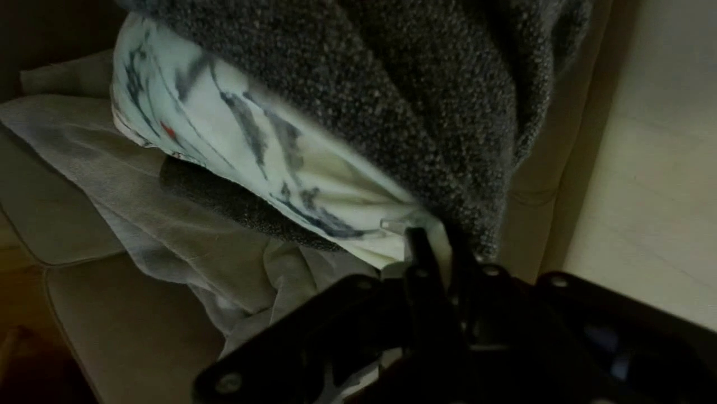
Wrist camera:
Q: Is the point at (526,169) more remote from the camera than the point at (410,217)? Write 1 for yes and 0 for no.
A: 1
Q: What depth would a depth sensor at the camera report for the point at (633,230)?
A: ~590 millimetres
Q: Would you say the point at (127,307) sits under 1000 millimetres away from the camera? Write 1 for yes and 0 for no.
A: 1
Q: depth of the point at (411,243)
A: ~154 millimetres
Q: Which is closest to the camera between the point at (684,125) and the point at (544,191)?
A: the point at (684,125)
